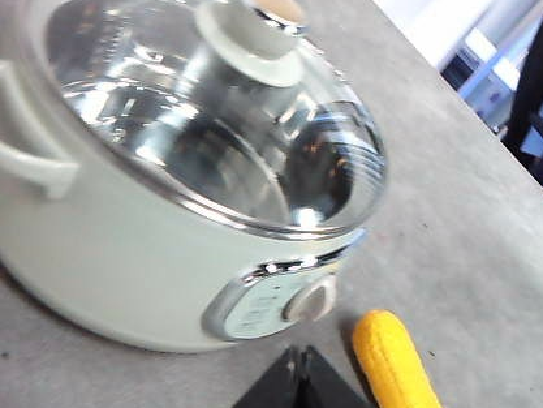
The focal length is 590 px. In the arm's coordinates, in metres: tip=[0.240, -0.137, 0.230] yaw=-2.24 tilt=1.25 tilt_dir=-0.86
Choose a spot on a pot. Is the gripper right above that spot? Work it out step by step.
Pot: pixel (169, 97)
Going straight down, the gripper lands: below the image
Error right in the image ≈ -0.032 m
Error up in the image ≈ 0.337 m
Image right, in the arm's axes = (cos(yaw), sin(yaw)) = (cos(-2.24), sin(-2.24)) = (-0.620, -0.784)
Image up, in the arm's axes = (-sin(yaw), cos(yaw)) = (0.784, -0.620)
Move = error right * image right + error up * image up = -0.032 * (-0.620, -0.784) + 0.337 * (0.784, -0.620) = (0.284, -0.184) m
New position = tip + move = (0.240, -0.137) + (0.284, -0.184) = (0.524, -0.321) m
Distance to move = sqrt(0.284^2 + (-0.184)^2) = 0.338 m
Lined up (within 0.02 m)? 0.338 >= 0.02, so no
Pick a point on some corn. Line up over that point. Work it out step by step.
Corn: pixel (384, 347)
Going straight down, the gripper lands: below the image
Error right in the image ≈ 0.181 m
Error up in the image ≈ 0.205 m
Image right, in the arm's axes = (cos(yaw), sin(yaw)) = (cos(-2.24), sin(-2.24)) = (-0.620, -0.784)
Image up, in the arm's axes = (-sin(yaw), cos(yaw)) = (0.784, -0.620)
Move = error right * image right + error up * image up = 0.181 * (-0.620, -0.784) + 0.205 * (0.784, -0.620) = (0.049, -0.269) m
New position = tip + move = (0.240, -0.137) + (0.049, -0.269) = (0.289, -0.406) m
Distance to move = sqrt(0.049^2 + (-0.269)^2) = 0.273 m
Lined up before the move (within 0.02 m)? 0.273 >= 0.02, so no
